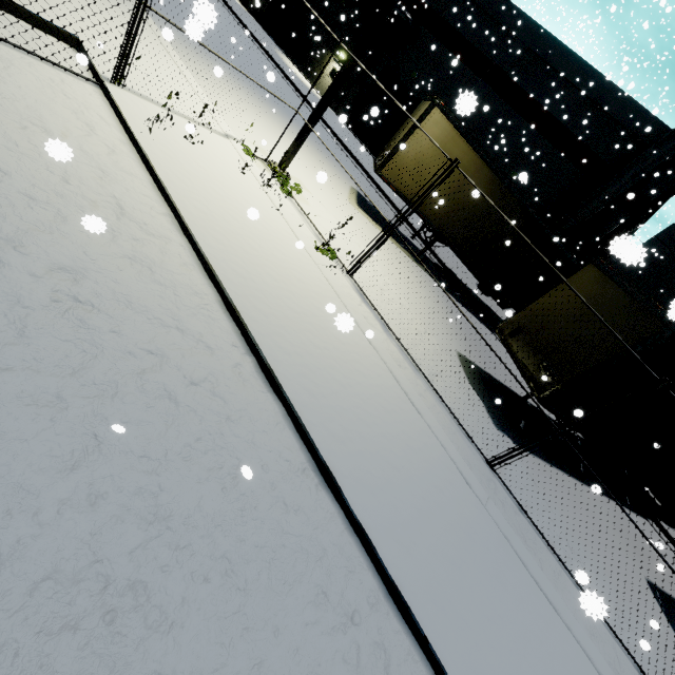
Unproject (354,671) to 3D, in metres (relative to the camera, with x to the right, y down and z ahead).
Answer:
(0.14, 2.65, 2.68)

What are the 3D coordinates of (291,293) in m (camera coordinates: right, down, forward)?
(-0.72, -0.68, 5.27)

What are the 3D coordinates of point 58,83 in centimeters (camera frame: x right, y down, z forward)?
(-403, -367, 488)

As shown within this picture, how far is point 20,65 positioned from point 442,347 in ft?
31.3

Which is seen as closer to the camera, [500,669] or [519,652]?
[500,669]

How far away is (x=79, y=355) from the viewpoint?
109 inches

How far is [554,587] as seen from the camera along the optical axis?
5.39m

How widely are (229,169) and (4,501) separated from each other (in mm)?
6284

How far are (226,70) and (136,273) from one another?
1287 centimetres

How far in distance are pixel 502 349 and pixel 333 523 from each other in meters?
13.3

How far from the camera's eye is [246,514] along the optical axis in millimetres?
2877

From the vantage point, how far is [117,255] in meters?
3.65

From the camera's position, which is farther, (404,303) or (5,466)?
(404,303)

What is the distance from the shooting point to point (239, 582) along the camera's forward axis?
99.3 inches

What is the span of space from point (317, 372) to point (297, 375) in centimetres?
38

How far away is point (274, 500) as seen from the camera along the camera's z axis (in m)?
3.12

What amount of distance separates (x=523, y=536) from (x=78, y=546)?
6382 mm

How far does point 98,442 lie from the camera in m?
2.48

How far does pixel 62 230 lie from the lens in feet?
11.1

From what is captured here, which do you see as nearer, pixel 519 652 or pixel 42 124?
pixel 519 652

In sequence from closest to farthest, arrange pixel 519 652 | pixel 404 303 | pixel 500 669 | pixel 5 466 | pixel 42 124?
pixel 5 466 < pixel 500 669 < pixel 519 652 < pixel 42 124 < pixel 404 303

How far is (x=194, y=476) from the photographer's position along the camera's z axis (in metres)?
2.78

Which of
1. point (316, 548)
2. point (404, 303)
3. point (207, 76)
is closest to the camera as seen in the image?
point (316, 548)
